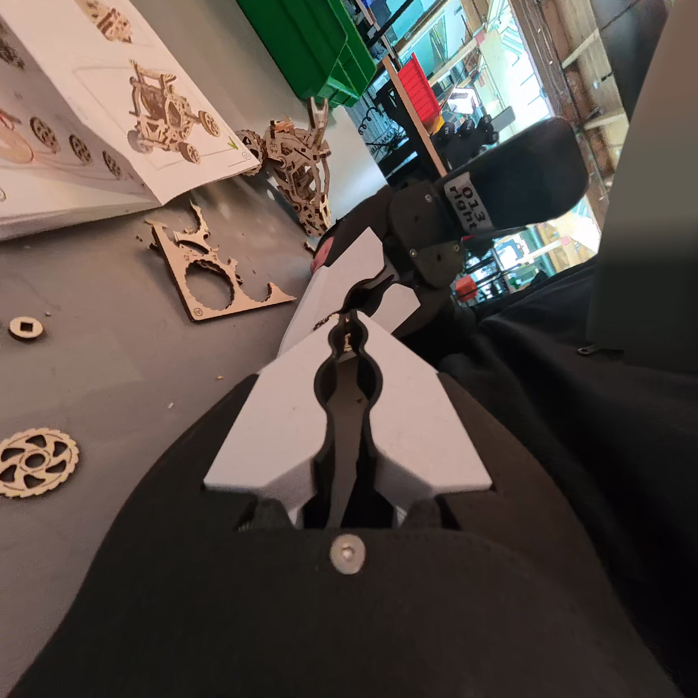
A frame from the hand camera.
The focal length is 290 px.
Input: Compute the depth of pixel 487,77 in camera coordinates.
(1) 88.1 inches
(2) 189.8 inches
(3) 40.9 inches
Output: (2)
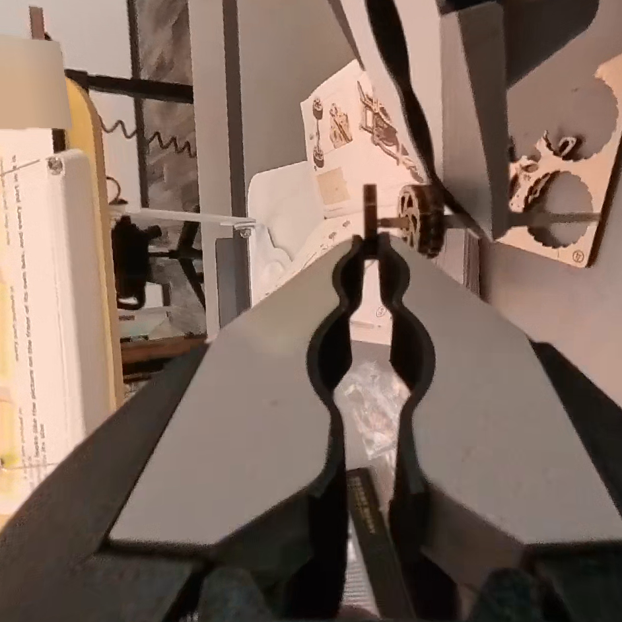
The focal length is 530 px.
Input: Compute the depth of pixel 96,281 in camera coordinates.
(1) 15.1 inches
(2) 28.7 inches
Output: (1)
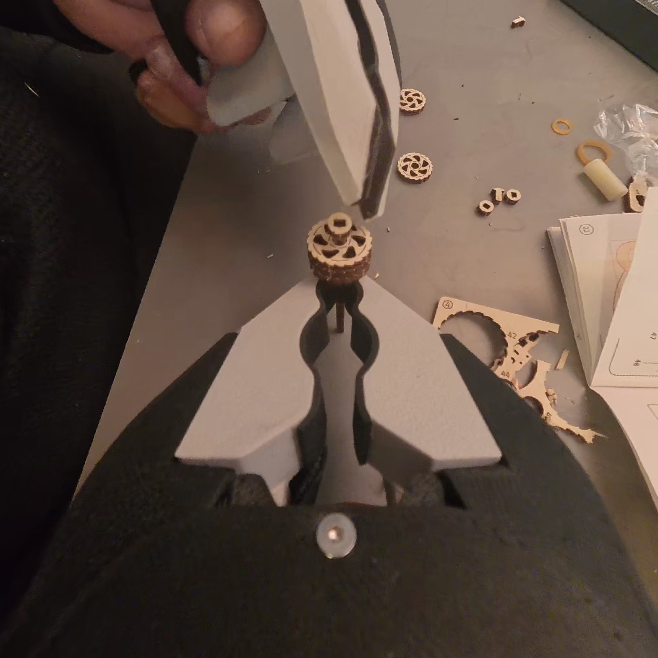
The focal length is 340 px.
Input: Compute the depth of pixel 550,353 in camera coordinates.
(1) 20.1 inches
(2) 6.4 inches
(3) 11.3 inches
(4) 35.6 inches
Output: (2)
